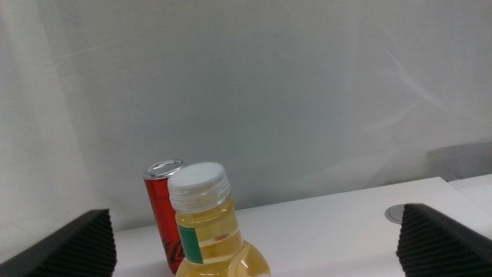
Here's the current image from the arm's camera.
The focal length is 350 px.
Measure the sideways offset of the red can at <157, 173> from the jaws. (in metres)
0.115 m to the left.
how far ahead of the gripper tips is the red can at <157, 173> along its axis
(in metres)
0.288 m.
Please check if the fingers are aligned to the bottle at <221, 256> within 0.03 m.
No.
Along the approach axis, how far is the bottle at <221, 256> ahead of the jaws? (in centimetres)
8.0 cm.
